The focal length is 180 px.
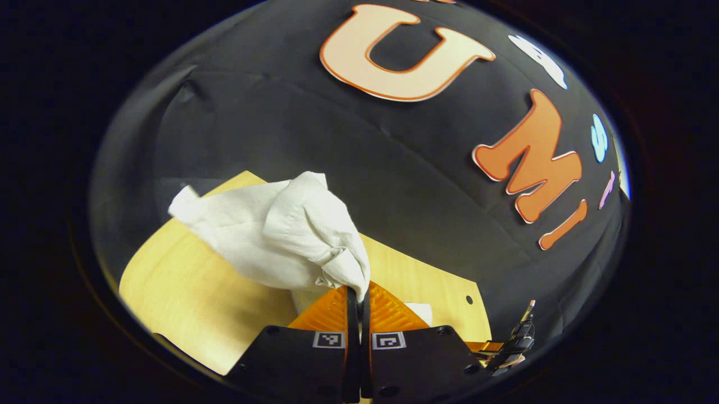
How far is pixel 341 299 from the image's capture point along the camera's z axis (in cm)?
10.9

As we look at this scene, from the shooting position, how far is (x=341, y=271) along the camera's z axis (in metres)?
0.119

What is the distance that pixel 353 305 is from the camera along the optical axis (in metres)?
0.101

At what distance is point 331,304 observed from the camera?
4.04 inches

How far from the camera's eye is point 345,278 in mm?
118

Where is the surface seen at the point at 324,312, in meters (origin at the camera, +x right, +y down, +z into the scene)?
(-0.021, 0.075, 0.092)

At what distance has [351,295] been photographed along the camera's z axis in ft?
0.378

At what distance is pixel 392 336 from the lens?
2.45 inches

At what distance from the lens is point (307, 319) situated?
0.083 m
